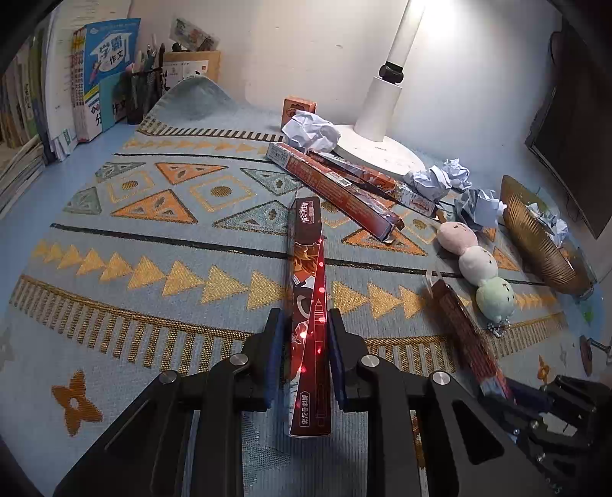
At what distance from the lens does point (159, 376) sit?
6.4cm

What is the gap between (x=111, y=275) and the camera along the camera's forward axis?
0.12 meters

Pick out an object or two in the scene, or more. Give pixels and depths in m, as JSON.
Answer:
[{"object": "pen holder", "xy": [143, 91], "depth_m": 0.250}, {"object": "long dark-red triangular box", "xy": [308, 267], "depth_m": 0.134}, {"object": "patterned cloth", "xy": [152, 237], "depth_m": 0.148}, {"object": "small orange box", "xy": [297, 105], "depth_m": 0.269}]

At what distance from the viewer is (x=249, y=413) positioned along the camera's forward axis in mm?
94

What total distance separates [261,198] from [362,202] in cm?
8.8

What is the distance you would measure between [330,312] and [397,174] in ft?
0.72

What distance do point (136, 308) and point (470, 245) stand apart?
272mm

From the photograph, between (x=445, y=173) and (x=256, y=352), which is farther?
(x=445, y=173)

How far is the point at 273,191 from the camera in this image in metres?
0.21

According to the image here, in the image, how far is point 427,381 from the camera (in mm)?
66

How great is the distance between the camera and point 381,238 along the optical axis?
0.19 m

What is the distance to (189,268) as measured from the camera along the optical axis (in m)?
0.14

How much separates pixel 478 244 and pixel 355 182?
0.18 metres

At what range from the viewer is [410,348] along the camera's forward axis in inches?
5.28

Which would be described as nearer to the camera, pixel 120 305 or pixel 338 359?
pixel 338 359

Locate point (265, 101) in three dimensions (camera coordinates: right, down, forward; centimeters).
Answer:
(-6.7, -27.4, 35.0)

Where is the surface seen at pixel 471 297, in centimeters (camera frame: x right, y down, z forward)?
(15.6, 3.9, 17.6)

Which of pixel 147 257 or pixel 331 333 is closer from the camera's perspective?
pixel 331 333
